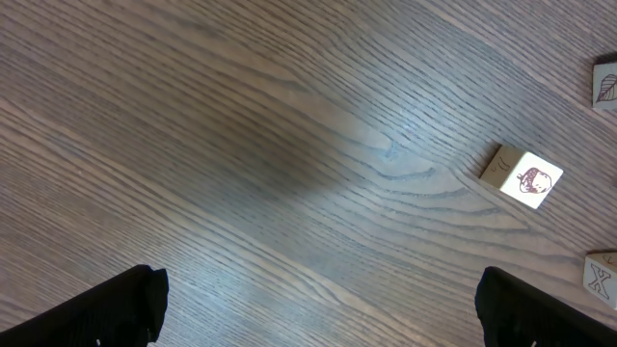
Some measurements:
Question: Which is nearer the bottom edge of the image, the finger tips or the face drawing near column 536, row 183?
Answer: The finger tips

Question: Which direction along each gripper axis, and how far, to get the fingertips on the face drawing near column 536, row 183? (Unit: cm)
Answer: right 15.1, down 2.4, forward 11.2

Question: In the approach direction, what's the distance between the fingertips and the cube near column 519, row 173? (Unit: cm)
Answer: 11.5

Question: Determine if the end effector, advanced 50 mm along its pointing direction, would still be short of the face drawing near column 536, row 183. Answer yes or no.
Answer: Yes

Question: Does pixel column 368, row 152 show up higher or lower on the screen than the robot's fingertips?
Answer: Higher

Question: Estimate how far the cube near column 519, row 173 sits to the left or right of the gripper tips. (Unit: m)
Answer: right 0.139

